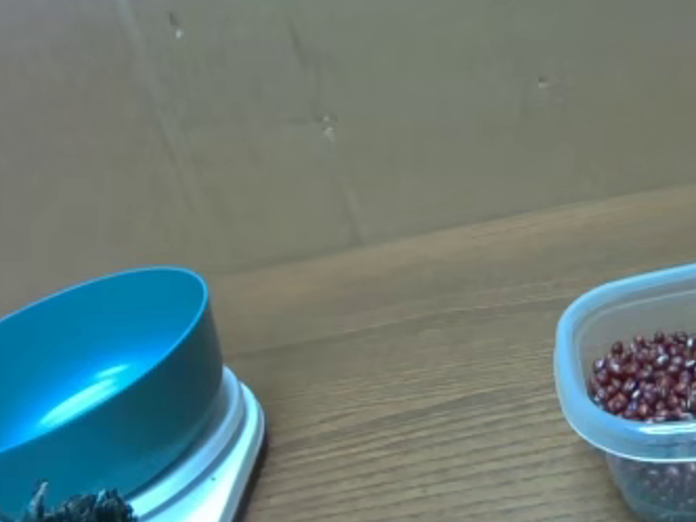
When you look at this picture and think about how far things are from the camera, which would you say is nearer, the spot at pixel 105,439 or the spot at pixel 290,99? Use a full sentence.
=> In this photo, of the spot at pixel 105,439 and the spot at pixel 290,99, the one closer to the camera is the spot at pixel 105,439.
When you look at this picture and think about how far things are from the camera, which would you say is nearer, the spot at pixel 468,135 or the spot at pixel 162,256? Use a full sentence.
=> In this photo, of the spot at pixel 468,135 and the spot at pixel 162,256, the one closer to the camera is the spot at pixel 468,135.
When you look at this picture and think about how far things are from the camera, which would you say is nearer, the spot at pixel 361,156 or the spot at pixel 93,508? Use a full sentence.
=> In this photo, of the spot at pixel 361,156 and the spot at pixel 93,508, the one closer to the camera is the spot at pixel 93,508.
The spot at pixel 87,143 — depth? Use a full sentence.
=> The scene depth at the spot at pixel 87,143 is 0.669 meters.
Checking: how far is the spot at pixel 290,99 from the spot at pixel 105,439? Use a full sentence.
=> The distance from the spot at pixel 290,99 to the spot at pixel 105,439 is 0.366 meters.
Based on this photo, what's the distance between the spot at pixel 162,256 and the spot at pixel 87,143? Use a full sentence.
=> A straight line from the spot at pixel 162,256 to the spot at pixel 87,143 would be 0.122 meters long.
